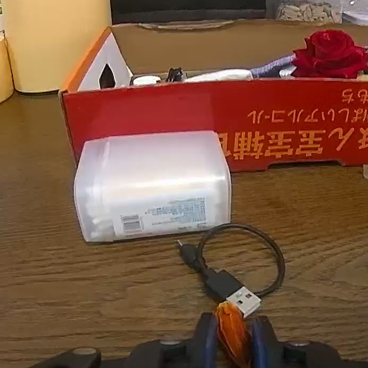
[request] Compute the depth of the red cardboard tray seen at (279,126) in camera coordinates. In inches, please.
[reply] Somewhere near 10.0 in.
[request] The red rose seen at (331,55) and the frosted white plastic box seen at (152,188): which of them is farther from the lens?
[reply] Probably the red rose.
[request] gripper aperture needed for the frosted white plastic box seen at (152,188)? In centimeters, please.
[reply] Approximately 8.3 cm.
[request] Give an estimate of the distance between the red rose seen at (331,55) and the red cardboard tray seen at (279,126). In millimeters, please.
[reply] Approximately 75 mm.
